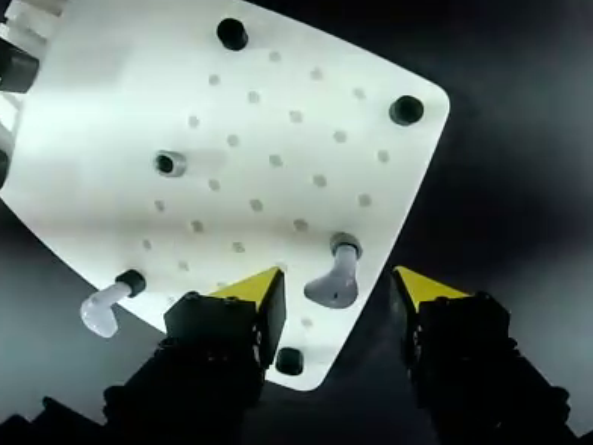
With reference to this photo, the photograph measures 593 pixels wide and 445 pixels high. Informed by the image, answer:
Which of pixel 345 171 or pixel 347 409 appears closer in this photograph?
pixel 345 171

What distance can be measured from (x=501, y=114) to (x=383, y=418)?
178mm

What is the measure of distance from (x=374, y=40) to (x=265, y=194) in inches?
3.34

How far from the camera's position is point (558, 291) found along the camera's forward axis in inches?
5.59

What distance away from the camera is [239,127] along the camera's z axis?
5.02 inches

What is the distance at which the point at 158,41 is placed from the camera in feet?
0.401

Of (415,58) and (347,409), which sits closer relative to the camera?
(415,58)

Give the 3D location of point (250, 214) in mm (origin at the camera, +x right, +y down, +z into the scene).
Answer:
(-19, -3, 133)

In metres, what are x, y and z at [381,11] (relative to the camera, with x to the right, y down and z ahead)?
(0.038, -0.098, 0.122)

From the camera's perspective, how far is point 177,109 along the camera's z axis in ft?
0.417

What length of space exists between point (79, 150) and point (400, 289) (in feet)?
0.518

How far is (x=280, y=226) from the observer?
13.3 cm

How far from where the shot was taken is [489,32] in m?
0.120

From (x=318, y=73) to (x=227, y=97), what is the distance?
0.040 meters

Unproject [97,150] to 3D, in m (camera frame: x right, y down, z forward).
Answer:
(-0.098, -0.029, 0.132)

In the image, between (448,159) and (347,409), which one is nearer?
(448,159)

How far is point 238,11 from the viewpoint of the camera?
11.9cm

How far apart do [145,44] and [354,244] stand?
0.132 m

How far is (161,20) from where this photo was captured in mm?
120

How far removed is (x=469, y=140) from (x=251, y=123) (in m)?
0.099

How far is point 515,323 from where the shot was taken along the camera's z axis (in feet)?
0.477
